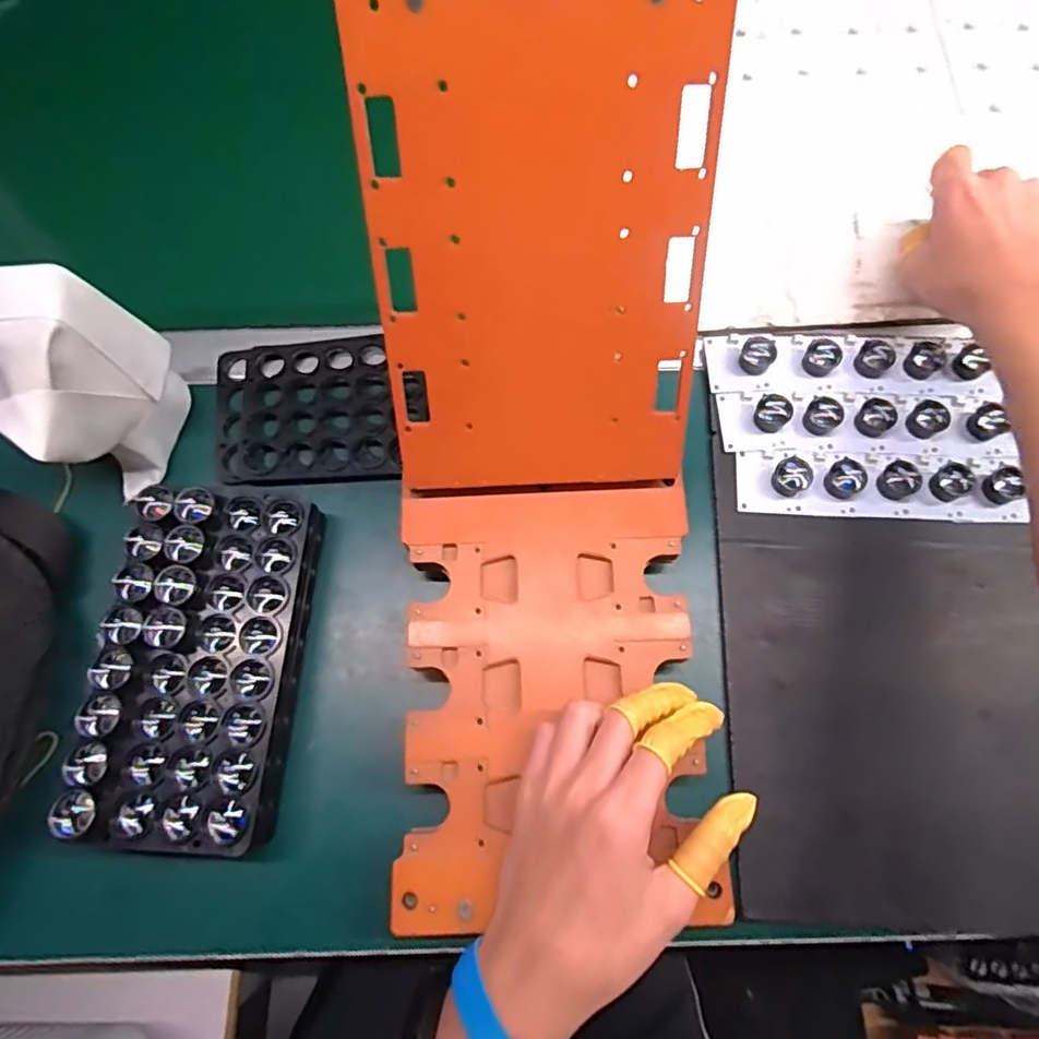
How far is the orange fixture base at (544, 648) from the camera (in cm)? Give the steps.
Edges: (490, 493), (479, 933)
True span ≈ 24.1 cm
Span in pixels = √((490 − 479)² + (933 − 493)²) = 440 px
Focal length ≈ 650 px
Depth = focal length × true span ÷ span in pixels = 650 × 24.1 ÷ 440 = 35.6 cm
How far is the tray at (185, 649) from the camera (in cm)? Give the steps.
Edges: (213, 490), (156, 853)
True span ≈ 20.8 cm
Span in pixels = √((213 − 156)² + (853 − 490)²) = 367 px
Depth = focal length × true span ÷ span in pixels = 650 × 20.8 ÷ 367 = 36.8 cm
